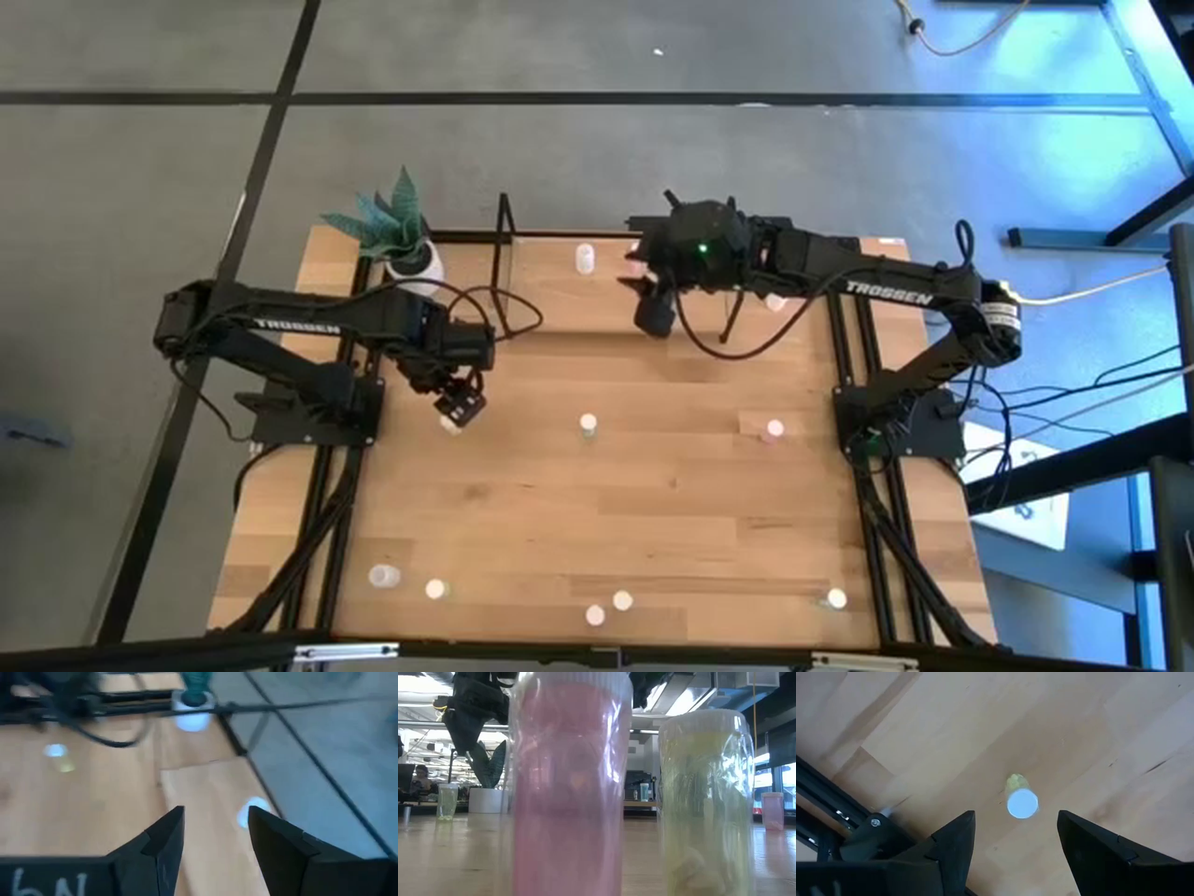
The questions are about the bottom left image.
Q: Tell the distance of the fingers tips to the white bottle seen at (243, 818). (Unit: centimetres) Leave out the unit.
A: 26
